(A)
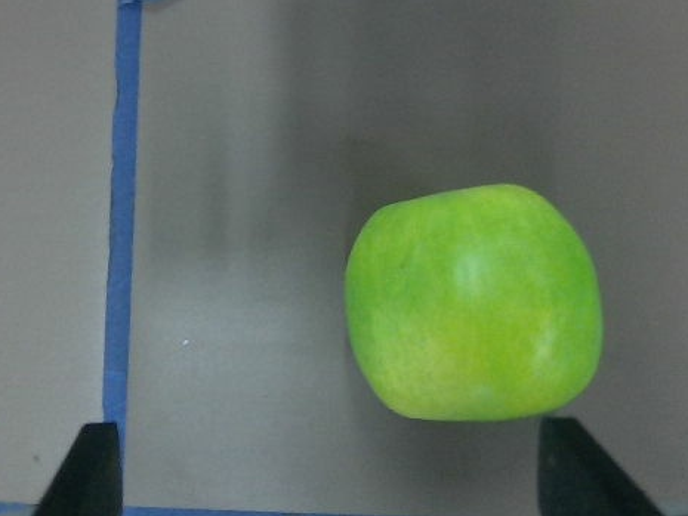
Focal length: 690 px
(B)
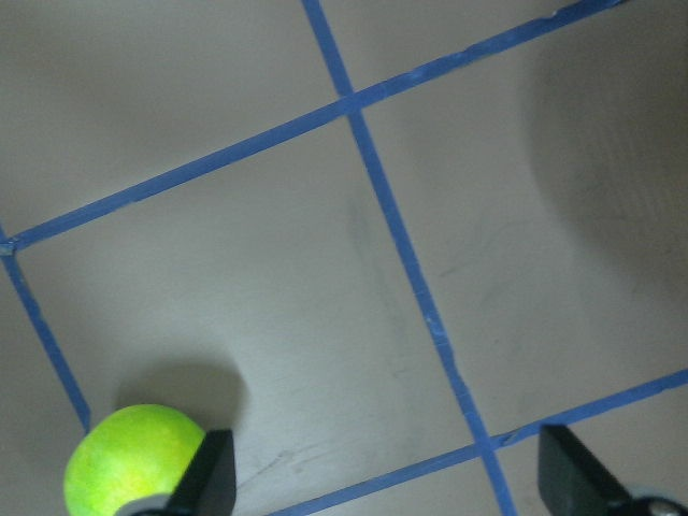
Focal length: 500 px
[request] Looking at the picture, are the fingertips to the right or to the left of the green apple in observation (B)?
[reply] right
